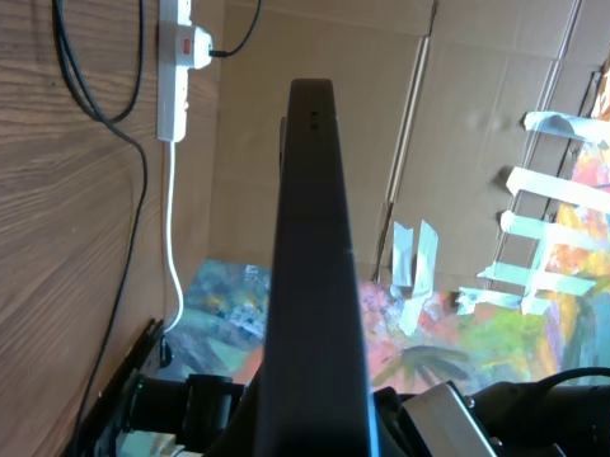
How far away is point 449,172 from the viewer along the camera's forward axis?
100.6cm

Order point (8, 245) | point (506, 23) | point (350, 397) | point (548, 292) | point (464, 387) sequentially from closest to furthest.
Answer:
point (350, 397)
point (8, 245)
point (506, 23)
point (548, 292)
point (464, 387)

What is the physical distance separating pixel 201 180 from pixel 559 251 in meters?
0.94

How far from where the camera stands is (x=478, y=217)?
1048 millimetres

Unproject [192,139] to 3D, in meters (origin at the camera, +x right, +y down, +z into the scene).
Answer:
(-0.204, -0.163, 0.757)

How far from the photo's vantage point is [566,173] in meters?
1.01

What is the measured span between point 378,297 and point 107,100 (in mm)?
880

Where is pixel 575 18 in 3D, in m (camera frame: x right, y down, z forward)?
(0.595, -0.463, 0.887)

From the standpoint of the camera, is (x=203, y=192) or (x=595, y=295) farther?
(x=595, y=295)

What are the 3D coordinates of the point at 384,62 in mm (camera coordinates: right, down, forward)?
(178, -371, 919)

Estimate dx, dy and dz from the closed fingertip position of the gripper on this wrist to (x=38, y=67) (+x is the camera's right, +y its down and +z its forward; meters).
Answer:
(-0.195, -0.151, 0.207)

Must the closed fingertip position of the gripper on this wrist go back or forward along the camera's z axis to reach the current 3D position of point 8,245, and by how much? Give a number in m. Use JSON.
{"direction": "forward", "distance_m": 0.200}

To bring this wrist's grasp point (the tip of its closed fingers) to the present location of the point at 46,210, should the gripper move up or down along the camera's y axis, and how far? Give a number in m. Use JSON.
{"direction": "up", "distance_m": 0.049}

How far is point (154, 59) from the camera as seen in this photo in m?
0.52

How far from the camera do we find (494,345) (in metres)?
1.19

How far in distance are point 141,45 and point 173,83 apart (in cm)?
7.4

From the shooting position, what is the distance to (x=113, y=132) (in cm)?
43.6

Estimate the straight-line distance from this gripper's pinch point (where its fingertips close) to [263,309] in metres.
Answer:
1.07

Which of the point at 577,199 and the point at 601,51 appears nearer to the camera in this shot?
the point at 601,51

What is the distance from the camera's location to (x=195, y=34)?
0.51 meters

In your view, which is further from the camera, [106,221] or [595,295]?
[595,295]

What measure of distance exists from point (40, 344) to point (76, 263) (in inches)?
3.15

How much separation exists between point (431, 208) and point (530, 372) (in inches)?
24.81

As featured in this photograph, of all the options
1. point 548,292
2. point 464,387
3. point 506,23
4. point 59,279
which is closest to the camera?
point 59,279

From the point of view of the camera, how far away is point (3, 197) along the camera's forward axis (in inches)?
11.13

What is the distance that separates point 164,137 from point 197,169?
265 millimetres

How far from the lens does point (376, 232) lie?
3.484ft
